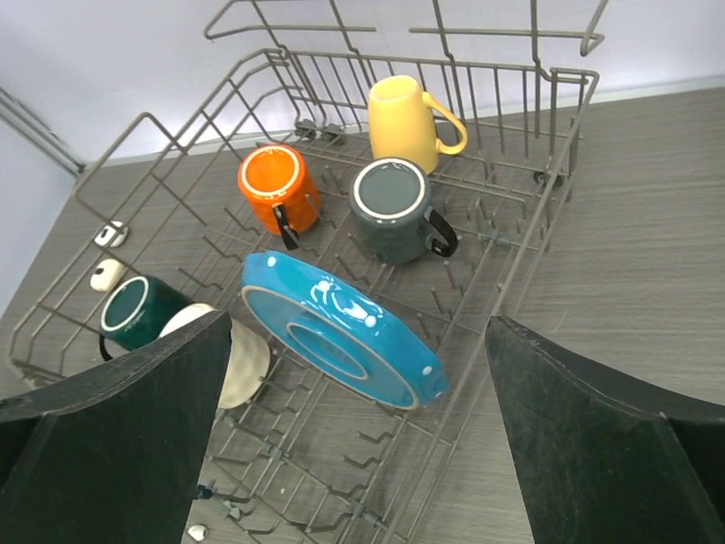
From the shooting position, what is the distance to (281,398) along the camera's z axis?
0.506 m

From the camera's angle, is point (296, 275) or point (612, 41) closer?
point (296, 275)

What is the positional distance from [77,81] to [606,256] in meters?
0.854

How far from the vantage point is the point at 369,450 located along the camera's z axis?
1.476ft

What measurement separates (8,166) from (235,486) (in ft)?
2.469

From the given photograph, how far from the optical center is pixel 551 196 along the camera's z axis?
20.33 inches

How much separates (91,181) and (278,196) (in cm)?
55.6

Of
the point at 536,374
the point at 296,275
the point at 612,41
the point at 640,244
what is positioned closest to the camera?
the point at 536,374

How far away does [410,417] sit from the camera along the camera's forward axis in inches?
17.87

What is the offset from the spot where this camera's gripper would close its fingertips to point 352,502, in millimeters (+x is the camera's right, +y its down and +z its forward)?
(-8, 199, 265)

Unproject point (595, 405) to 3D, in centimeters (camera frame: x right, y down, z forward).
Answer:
(4.1, 2.4, 7.8)

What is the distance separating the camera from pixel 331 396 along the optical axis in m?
0.489

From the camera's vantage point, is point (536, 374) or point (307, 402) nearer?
point (536, 374)

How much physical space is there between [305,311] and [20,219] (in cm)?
80.3

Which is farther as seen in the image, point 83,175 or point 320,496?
point 83,175

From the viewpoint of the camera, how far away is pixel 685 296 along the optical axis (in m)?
0.432

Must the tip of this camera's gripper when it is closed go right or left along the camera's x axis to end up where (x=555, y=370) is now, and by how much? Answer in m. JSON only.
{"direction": "right", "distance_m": 0.044}

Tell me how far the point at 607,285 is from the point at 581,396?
43.4 centimetres

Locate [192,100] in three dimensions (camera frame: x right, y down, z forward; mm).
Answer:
(-291, -289, 744)

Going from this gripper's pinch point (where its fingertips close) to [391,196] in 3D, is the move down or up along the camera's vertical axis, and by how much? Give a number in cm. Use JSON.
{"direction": "up", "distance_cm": 9.2}

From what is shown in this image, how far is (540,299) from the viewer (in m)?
0.475

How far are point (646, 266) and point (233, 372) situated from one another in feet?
1.434

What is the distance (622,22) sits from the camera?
0.521 meters

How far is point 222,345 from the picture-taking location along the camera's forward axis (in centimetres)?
14.3

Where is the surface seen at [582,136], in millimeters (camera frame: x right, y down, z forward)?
(278, -172, 561)

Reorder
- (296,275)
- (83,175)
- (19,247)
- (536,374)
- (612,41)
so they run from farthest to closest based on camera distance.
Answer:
1. (83,175)
2. (19,247)
3. (612,41)
4. (296,275)
5. (536,374)

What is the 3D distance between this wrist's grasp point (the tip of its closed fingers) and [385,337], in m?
0.142
